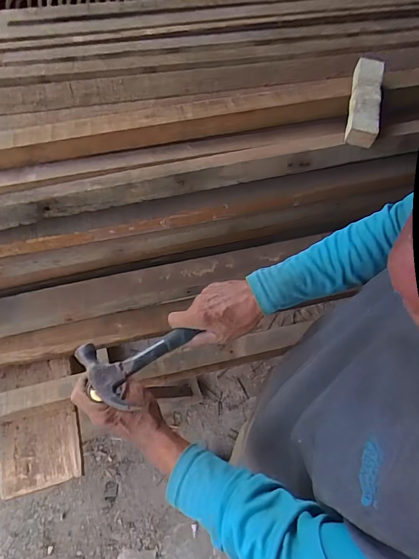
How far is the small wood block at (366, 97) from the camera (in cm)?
69.8
